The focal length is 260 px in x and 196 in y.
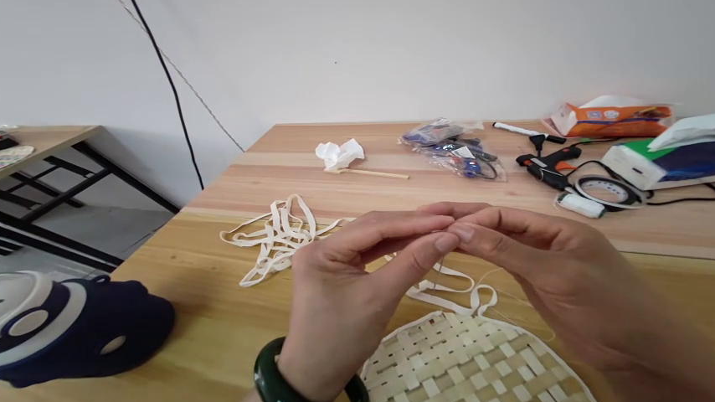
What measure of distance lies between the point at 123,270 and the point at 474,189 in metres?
0.59

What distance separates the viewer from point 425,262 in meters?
0.14

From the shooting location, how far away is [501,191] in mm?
430

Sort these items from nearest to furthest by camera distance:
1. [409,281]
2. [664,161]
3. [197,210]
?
[409,281] < [664,161] < [197,210]

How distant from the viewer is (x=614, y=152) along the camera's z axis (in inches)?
15.75

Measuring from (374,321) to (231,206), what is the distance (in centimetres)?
45.0

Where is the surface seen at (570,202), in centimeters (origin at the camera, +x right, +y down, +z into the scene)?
(30.8, 0.2, 37.3)

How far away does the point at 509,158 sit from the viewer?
1.557ft

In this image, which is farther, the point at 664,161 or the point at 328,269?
the point at 664,161

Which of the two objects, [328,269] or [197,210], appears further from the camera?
[197,210]

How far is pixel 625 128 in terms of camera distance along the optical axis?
454 millimetres

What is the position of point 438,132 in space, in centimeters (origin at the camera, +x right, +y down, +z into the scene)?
(15.5, -17.3, 47.7)

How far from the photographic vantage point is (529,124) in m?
0.55

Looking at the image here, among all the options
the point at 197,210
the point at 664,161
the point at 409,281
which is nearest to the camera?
the point at 409,281

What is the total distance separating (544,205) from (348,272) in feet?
1.25

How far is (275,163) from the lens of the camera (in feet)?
1.99

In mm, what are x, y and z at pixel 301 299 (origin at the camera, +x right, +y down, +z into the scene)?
(-28, 64, 150)

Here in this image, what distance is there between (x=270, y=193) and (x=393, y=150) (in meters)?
0.28

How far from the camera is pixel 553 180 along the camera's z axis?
1.311ft

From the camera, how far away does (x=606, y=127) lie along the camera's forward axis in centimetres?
45.5

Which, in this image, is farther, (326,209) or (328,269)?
(326,209)

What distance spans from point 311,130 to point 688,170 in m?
0.72

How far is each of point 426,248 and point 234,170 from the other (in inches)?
23.15
